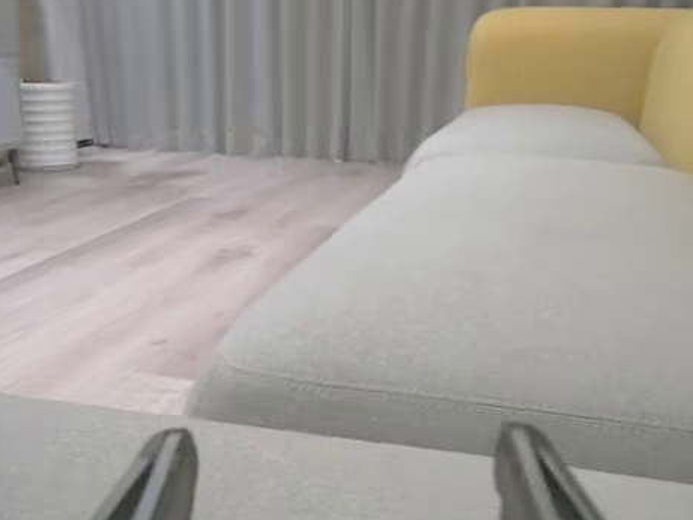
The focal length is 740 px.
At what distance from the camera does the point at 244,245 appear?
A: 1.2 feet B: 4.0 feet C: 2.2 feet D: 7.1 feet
D
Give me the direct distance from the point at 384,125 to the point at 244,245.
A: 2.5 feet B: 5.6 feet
B
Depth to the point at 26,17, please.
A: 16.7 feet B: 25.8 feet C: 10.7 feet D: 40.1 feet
C
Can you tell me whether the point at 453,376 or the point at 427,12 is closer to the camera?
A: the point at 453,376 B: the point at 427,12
A
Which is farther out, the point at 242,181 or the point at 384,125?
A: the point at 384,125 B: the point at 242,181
A
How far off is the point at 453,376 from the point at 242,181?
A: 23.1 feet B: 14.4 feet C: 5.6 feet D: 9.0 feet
D
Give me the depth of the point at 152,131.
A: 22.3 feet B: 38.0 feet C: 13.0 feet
C
